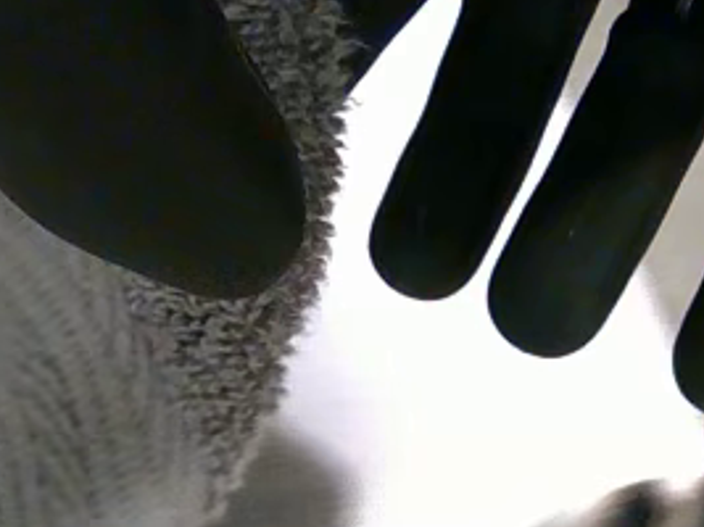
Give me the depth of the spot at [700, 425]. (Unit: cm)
61.4
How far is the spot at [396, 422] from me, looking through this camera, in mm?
390
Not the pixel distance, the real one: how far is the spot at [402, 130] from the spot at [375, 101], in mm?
18
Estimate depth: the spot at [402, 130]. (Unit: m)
0.472
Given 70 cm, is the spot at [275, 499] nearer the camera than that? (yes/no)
Yes
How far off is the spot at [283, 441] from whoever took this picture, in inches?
13.4
